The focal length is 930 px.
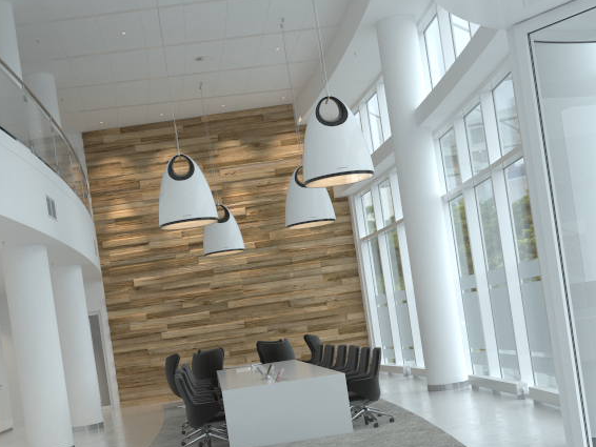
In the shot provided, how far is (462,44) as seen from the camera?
14400mm

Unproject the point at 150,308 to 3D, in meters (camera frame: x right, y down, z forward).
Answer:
(-3.56, 2.05, 22.27)

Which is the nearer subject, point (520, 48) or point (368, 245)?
point (520, 48)

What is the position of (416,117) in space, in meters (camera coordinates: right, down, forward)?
(1.91, -1.70, 15.50)

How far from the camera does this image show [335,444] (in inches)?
405

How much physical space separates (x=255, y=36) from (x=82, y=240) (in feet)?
16.0

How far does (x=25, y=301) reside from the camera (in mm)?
13248

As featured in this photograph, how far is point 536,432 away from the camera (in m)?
9.25

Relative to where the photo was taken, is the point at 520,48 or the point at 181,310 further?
the point at 181,310

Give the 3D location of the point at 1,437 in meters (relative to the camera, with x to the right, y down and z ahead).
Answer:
(-5.92, 4.25, 18.12)

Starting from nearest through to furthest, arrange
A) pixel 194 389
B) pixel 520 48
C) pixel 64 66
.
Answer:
pixel 520 48
pixel 194 389
pixel 64 66

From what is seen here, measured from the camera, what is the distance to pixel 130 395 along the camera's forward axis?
72.1ft

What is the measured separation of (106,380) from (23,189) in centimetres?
1130

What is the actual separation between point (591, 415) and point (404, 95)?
1018cm

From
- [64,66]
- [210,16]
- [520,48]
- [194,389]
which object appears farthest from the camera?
[64,66]

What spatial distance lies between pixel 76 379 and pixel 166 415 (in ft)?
6.15

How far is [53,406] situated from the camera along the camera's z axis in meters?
13.1

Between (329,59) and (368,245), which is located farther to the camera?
(368,245)

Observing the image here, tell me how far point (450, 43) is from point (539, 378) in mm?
5474

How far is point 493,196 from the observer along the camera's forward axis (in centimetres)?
1314

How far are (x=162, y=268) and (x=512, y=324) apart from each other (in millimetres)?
11291

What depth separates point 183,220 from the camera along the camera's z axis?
43.9ft

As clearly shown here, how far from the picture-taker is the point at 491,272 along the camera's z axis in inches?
562
